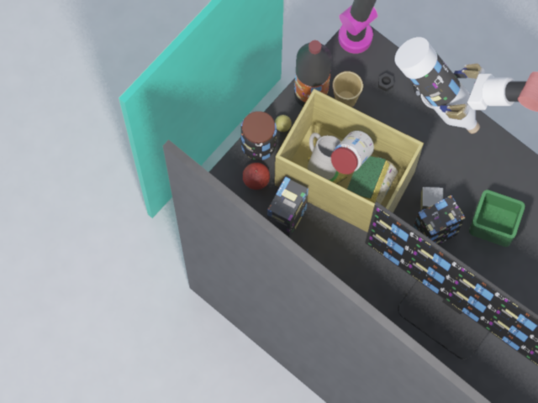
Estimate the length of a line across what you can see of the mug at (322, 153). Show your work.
True span ≈ 9.8 cm
Endpoints: (319, 175), (325, 136)
Span in the image = √((325 - 319)² + (175 - 136)²) = 39 px
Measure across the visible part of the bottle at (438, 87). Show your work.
True span ≈ 8.3 cm
Endpoints: (426, 98), (454, 75)
Span in the image = √((454 - 426)² + (98 - 75)²) = 36 px
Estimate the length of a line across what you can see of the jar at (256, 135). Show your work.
True span ≈ 8.6 cm
Endpoints: (241, 135), (276, 135)
Span in the image = 276 - 241 = 35 px
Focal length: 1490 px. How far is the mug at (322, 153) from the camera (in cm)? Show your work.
Depth = focal length · true span / span in the image = 1490 · 9.8 / 39 = 374.4 cm
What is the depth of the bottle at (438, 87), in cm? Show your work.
Depth = focal length · true span / span in the image = 1490 · 8.3 / 36 = 343.5 cm
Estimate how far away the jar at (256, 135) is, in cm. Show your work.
Depth = focal length · true span / span in the image = 1490 · 8.6 / 35 = 366.1 cm
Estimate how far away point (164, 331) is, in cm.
460.2
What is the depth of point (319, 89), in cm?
376.4
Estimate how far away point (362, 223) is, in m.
3.744
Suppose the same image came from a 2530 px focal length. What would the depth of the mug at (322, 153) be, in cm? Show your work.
Depth = focal length · true span / span in the image = 2530 · 9.8 / 39 = 635.7 cm
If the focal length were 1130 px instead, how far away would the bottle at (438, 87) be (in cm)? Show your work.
Depth = focal length · true span / span in the image = 1130 · 8.3 / 36 = 260.5 cm
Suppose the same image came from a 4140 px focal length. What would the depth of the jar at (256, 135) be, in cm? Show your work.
Depth = focal length · true span / span in the image = 4140 · 8.6 / 35 = 1017.3 cm
